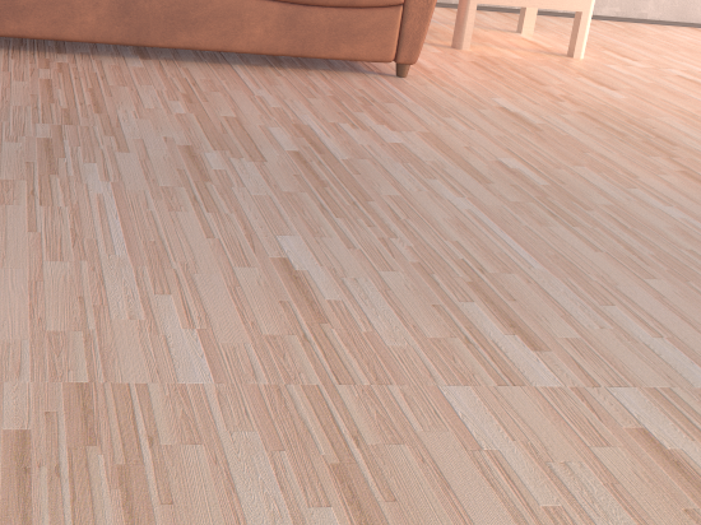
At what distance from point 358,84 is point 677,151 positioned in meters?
0.97

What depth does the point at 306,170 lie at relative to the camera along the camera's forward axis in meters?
2.61

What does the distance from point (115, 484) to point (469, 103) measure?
7.92 ft

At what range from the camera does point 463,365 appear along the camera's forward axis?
1756 mm

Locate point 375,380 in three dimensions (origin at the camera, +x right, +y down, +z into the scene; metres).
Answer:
(0.03, 0.17, 1.66)

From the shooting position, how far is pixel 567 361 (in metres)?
1.83

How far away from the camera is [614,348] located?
1.90 m

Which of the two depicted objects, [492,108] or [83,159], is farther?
[492,108]

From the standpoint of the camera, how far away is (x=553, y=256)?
2.28m

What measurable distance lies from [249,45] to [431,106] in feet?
2.03

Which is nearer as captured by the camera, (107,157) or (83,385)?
(83,385)

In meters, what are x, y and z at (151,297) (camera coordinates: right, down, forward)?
(-0.32, 0.06, 1.82)

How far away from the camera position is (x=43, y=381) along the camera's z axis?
4.94 ft

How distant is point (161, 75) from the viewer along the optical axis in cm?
333

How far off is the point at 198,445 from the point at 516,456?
42 centimetres

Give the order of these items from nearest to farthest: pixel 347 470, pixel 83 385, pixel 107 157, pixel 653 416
pixel 347 470, pixel 83 385, pixel 653 416, pixel 107 157

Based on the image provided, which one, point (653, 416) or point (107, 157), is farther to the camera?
point (107, 157)

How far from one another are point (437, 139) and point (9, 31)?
4.43 feet

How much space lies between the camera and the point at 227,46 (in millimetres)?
3533

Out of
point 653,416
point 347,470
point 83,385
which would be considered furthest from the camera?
point 653,416

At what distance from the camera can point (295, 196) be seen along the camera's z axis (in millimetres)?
2413

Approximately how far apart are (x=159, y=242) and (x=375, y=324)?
0.46 metres

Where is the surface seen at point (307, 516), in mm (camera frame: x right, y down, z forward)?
(-50, 290, 1315)
